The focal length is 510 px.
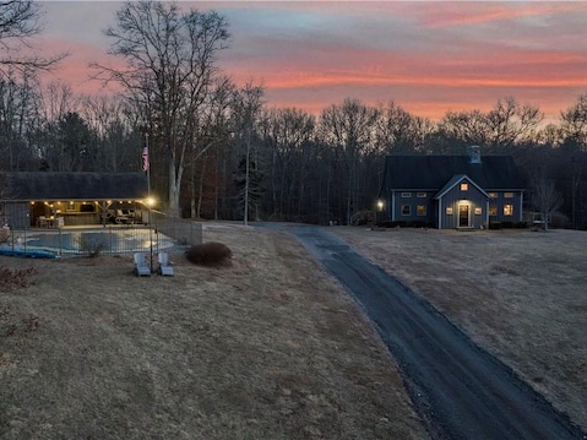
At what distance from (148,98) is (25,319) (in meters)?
29.6

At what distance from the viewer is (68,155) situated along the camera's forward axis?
199 ft

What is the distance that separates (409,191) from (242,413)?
39.1 metres

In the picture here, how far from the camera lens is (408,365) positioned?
16005mm

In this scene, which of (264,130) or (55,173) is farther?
(264,130)

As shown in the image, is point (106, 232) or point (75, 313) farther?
point (106, 232)

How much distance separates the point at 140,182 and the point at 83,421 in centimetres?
2787

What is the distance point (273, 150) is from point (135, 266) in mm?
53889

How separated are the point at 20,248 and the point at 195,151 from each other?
30.0 m

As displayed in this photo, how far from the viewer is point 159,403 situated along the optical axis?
11.0 m

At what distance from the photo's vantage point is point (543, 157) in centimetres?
7042

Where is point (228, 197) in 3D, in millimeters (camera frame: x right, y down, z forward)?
(-7926, -2684, 61513)

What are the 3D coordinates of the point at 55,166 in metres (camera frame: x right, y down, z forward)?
(-29.50, -6.69, 61.63)

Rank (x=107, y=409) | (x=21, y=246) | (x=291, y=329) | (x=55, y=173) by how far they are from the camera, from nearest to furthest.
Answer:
(x=107, y=409) → (x=291, y=329) → (x=21, y=246) → (x=55, y=173)

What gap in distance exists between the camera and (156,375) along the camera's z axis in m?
12.1

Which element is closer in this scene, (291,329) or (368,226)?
(291,329)

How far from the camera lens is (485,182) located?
48.3m

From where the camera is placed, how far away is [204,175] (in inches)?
2150

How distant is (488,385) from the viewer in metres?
15.2

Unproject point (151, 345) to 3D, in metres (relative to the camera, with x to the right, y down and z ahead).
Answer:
(-3.86, 3.39, 13.61)

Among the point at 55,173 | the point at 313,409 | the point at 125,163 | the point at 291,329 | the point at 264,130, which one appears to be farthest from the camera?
the point at 264,130

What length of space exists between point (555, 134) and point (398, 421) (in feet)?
260

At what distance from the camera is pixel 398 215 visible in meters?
48.0
